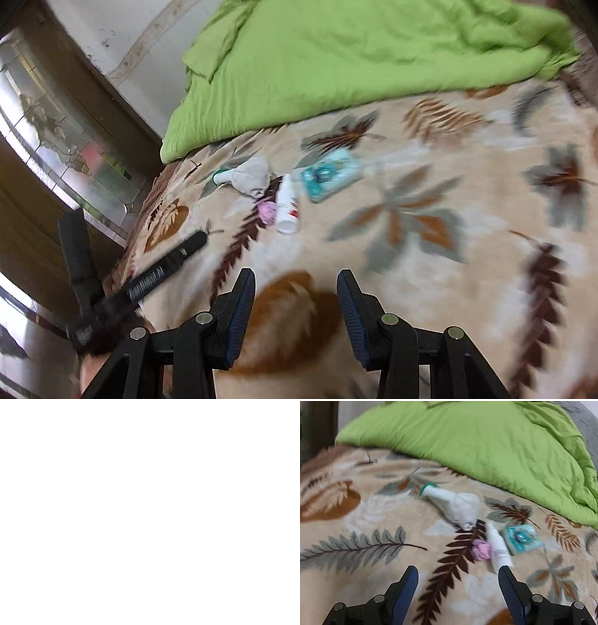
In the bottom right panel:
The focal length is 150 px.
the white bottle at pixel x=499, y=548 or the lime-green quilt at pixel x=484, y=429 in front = white bottle
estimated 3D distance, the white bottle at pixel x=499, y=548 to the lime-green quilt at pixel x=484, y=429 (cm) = 36.9
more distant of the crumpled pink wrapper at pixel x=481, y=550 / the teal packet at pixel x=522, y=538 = teal packet
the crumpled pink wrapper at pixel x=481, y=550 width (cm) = 3.0
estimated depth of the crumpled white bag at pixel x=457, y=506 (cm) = 23.1
